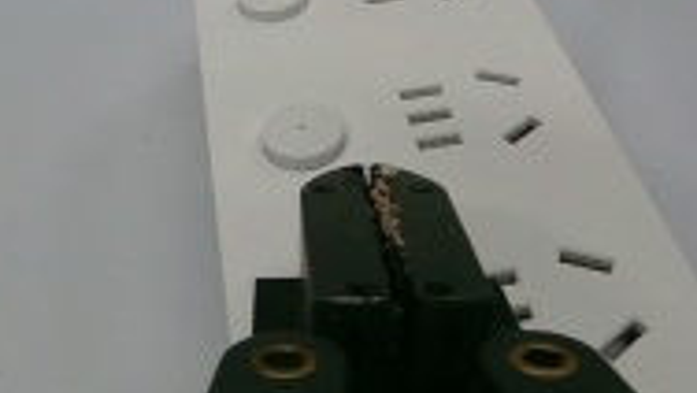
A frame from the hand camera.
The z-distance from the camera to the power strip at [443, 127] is 0.14 metres.
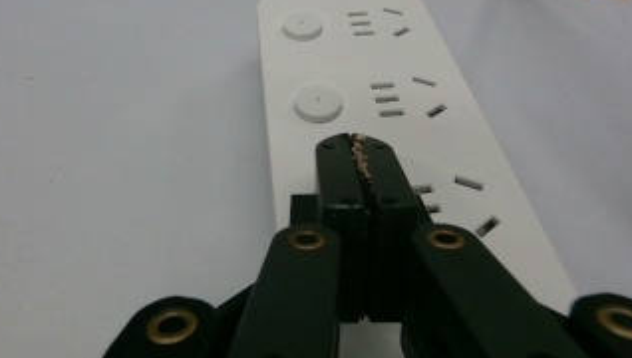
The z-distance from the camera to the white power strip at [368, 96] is 0.13 metres.
